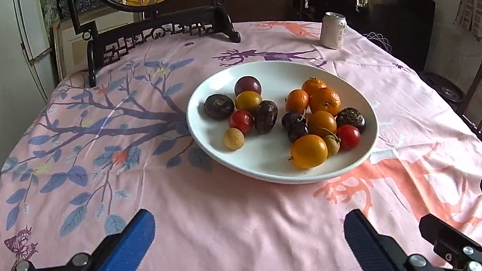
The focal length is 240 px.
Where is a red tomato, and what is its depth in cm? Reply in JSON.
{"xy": [240, 120], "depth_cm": 28.2}
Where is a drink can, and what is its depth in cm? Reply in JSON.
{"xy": [335, 23], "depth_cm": 50.6}
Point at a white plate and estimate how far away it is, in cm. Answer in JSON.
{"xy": [262, 158], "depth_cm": 27.0}
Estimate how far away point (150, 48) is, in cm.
54.1
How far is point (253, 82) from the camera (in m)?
0.333
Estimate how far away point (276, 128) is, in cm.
30.9
